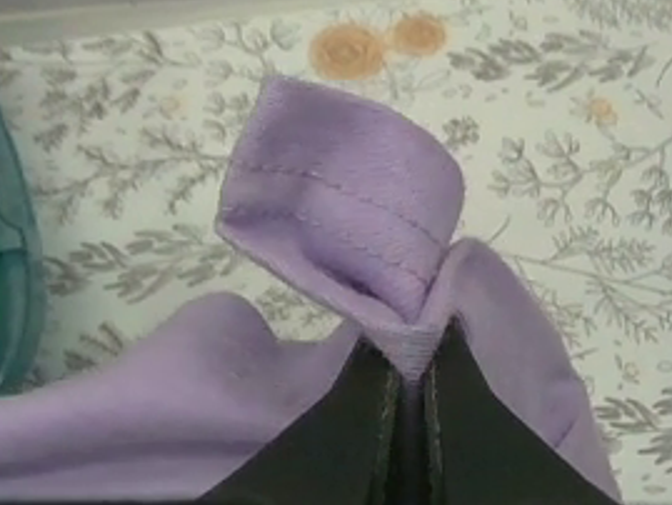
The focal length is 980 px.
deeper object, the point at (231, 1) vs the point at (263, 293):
point at (231, 1)
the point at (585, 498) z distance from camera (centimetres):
8.1
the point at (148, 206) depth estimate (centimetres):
48.7
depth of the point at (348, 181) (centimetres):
13.1
